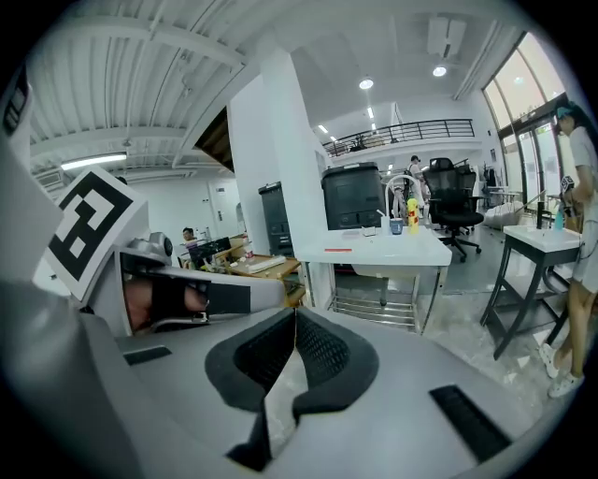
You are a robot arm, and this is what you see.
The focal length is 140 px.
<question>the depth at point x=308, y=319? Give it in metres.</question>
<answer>0.09 m</answer>
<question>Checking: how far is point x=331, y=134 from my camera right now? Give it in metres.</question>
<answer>5.31 m</answer>
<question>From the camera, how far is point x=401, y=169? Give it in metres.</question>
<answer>4.23 m</answer>
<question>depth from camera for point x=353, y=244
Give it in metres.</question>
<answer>0.81 m</answer>
